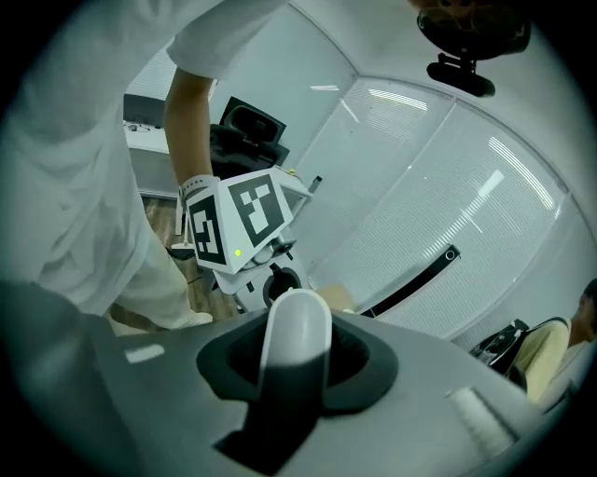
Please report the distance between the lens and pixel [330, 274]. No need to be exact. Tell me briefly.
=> 1.4 m or so.
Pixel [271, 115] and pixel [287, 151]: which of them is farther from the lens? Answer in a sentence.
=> I'd go with pixel [287, 151].
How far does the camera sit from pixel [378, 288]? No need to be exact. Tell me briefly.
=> Around 1.0 m.
